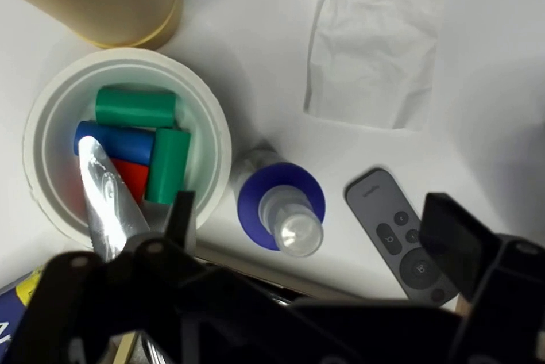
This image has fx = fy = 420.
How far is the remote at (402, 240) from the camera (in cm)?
39.2
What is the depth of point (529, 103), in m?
0.376
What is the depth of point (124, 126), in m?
0.345
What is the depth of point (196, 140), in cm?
35.8
